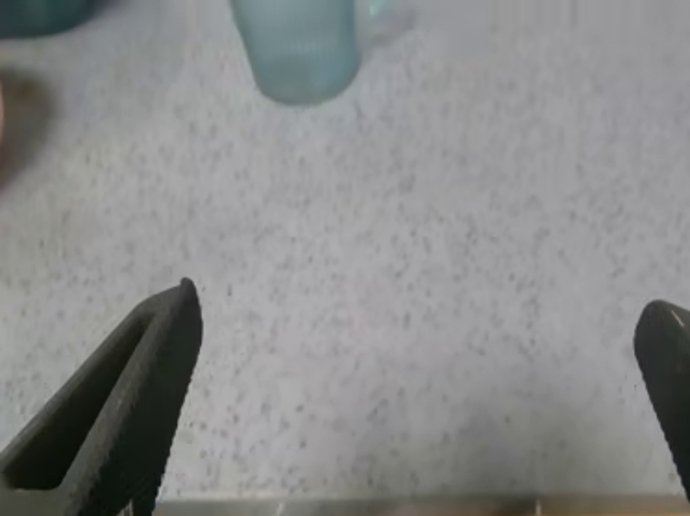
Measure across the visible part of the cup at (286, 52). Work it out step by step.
Real size: about 7.3 cm
Opposite edges: (246, 52), (359, 52)
Size in the image = 359 - 246 = 113 px
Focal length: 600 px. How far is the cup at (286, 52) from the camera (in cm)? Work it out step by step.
Distance from the camera = focal length * real size / size in the image = 600 * 7.3 / 113 = 38.8 cm
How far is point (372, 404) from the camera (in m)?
0.290
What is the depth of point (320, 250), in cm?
33.9
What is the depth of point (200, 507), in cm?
27.0
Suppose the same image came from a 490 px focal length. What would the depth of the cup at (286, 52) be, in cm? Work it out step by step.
Distance from the camera = focal length * real size / size in the image = 490 * 7.3 / 113 = 31.7 cm
